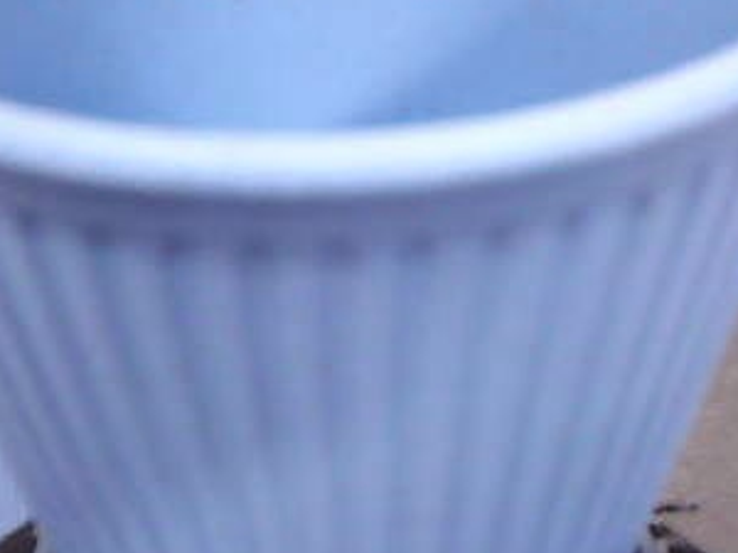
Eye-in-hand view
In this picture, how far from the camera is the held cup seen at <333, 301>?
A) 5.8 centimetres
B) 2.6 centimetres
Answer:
A
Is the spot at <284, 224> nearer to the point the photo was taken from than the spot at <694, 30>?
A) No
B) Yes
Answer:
B
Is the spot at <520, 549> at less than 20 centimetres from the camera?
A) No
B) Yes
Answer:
B
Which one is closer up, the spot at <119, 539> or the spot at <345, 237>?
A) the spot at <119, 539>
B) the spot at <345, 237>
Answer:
B
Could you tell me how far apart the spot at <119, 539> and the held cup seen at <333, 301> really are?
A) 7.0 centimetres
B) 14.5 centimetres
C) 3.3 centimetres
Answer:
C
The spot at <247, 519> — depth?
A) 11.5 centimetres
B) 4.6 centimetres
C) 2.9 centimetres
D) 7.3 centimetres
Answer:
D
